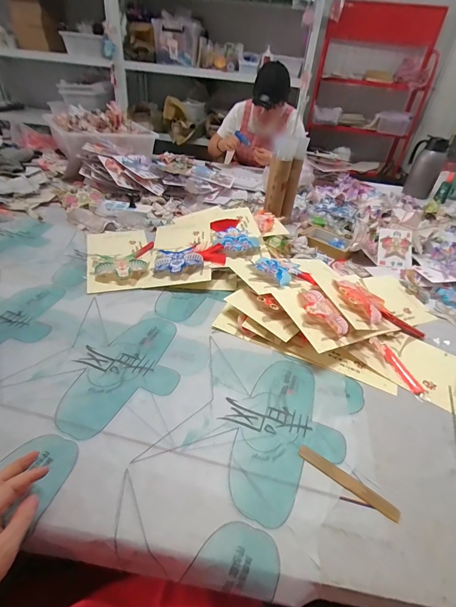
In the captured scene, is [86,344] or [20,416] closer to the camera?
[20,416]

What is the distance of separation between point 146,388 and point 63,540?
22.6 cm

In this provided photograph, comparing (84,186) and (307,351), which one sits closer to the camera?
(307,351)

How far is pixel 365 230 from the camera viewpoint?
0.971 metres

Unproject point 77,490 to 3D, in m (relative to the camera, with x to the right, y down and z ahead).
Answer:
(-0.198, 0.246, 0.406)

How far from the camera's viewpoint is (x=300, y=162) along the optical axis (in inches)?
42.31

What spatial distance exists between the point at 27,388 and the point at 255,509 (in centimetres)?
41.8

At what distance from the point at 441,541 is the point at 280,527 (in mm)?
208

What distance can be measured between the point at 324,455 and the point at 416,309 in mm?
512

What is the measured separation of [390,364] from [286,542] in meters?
0.399

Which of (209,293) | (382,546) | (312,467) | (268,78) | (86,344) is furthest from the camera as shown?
(268,78)

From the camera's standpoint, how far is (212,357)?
60.9 centimetres

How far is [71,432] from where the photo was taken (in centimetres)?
47.0

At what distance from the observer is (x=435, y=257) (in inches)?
41.35

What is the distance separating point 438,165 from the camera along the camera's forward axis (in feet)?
5.153

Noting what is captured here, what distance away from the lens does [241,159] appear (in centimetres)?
196.3

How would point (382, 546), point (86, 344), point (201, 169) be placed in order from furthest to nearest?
point (201, 169) > point (86, 344) > point (382, 546)

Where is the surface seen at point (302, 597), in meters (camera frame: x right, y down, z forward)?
(0.085, 0.335, 0.351)

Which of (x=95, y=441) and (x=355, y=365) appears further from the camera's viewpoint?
(x=355, y=365)

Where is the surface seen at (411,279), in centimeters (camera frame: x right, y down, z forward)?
(54.1, -6.9, 90.6)

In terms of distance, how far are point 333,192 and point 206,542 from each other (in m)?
1.505

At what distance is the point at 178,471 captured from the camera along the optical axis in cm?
42.7

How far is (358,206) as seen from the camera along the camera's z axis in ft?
4.232
